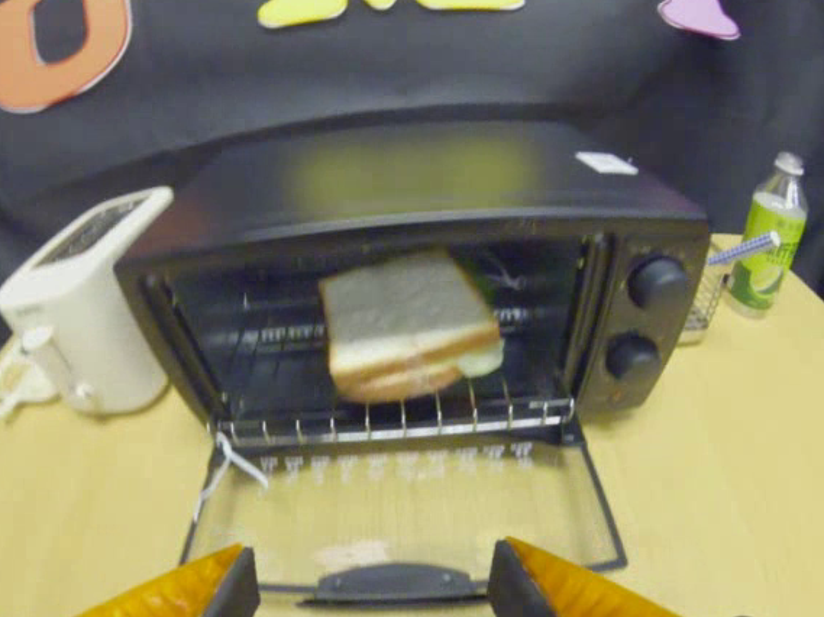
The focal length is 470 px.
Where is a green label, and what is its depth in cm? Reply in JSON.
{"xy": [756, 270], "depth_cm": 35.1}
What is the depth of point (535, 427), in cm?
30.6
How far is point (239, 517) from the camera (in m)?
0.294
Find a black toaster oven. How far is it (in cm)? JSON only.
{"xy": [569, 233], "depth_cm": 20.5}
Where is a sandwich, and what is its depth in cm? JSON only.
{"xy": [414, 335], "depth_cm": 27.4}
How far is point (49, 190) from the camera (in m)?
0.507
